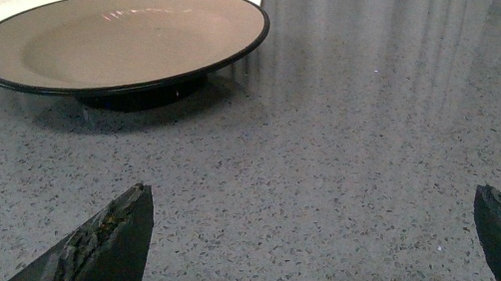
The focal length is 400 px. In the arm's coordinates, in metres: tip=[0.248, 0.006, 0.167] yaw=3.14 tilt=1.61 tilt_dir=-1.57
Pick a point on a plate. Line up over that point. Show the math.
Plate: at (117, 38)
Where the gripper would land: below the picture
Error right in the picture: about -0.160 m
Error up in the picture: about 0.293 m
Picture right, in the arm's axes = (cos(yaw), sin(yaw)) = (cos(3.14), sin(3.14)) = (-1.000, 0.002)
Picture up, in the arm's axes = (-sin(yaw), cos(yaw)) = (-0.002, -1.000)
Move = error right * picture right + error up * picture up = -0.160 * (-1.000, 0.002) + 0.293 * (-0.002, -1.000) = (0.159, -0.293) m
Goal = tip + move = (0.248, 0.006) + (0.159, -0.293) = (0.407, -0.287) m
Distance to move = sqrt(0.159^2 + (-0.293)^2) = 0.333 m
Lined up before moving (within 0.02 m)? 0.333 >= 0.02, so no
